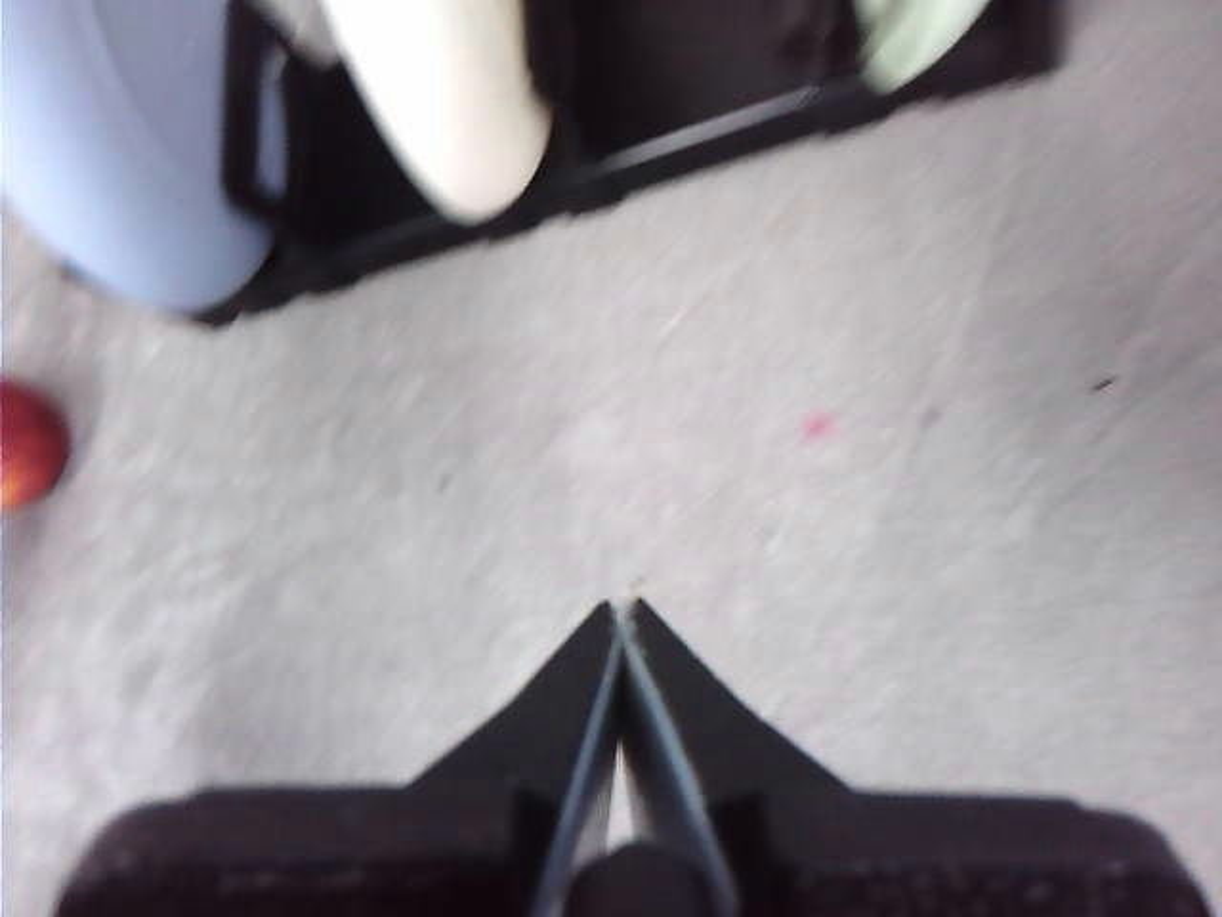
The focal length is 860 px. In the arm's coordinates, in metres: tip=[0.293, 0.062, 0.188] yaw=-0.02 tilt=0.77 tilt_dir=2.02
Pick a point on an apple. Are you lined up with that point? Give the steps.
Apple: at (31, 421)
Where the gripper would land, going straight down: (831, 678)
Gap right in the image ≈ -0.402 m
Gap up in the image ≈ 0.135 m
Image right, in the arm's axes = (cos(yaw), sin(yaw)) = (cos(-0.02), sin(-0.02)) = (1.000, -0.020)
Image up, in the arm's axes = (-sin(yaw), cos(yaw)) = (0.020, 1.000)
Move = gap right * image right + gap up * image up = -0.402 * (1.000, -0.020) + 0.135 * (0.020, 1.000) = (-0.399, 0.143) m
Target = tip + move = (0.293, 0.062) + (-0.399, 0.143) = (-0.106, 0.205) m
Length of the move = sqrt((-0.399)^2 + 0.143^2) = 0.424 m
Lined up (within 0.02 m)? 0.424 >= 0.02, so no
